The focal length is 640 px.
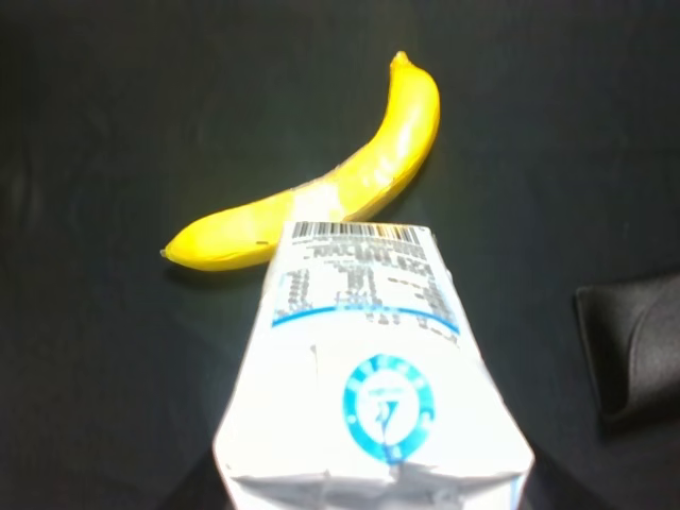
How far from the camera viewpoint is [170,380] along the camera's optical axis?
0.362 metres

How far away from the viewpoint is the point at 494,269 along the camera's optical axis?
1.238 feet

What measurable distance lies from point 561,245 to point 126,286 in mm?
255

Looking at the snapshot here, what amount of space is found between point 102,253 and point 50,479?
0.127 m

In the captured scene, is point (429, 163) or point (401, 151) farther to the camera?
point (429, 163)

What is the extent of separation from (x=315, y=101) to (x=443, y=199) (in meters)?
0.098

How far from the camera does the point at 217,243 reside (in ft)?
1.116

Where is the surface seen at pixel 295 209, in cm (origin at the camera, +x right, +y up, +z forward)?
(-2.2, 2.6, 33.9)

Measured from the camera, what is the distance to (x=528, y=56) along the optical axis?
393mm

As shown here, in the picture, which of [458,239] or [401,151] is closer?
[401,151]

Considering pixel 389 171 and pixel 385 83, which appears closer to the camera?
pixel 389 171

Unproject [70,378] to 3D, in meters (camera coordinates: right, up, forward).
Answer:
(-0.149, -0.067, 0.361)

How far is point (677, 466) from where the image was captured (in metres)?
0.356

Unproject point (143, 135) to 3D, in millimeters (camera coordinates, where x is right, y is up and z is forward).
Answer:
(-117, 75, 389)

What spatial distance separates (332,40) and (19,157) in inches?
7.81

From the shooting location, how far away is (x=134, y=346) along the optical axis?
0.365 meters

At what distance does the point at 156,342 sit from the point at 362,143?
167mm

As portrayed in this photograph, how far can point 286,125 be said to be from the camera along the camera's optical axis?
0.389 m

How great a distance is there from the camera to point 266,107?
0.391m

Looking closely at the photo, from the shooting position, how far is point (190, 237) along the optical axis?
13.46 inches

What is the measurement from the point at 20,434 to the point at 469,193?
28.8 cm
